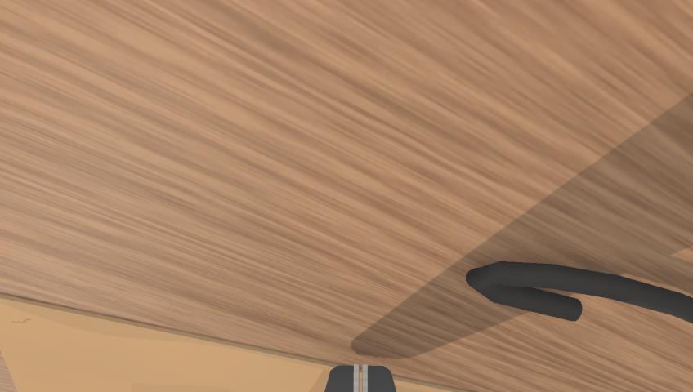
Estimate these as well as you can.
The estimated depth of the spot at pixel (256,363) from the camera is 127 millimeters.
In this image, the depth of the spot at pixel (484,87) is roughly 62 millimeters.
The z-distance from the camera to the spot at pixel (564,329) is 104 millimeters.
The spot at pixel (642,339) and the spot at pixel (192,209) differ in depth, and the closer of them is the spot at pixel (192,209).
The estimated depth of the spot at pixel (232,369) from the camera is 131 millimeters.
The z-distance from the camera to the spot at pixel (216,287) is 102 millimeters.
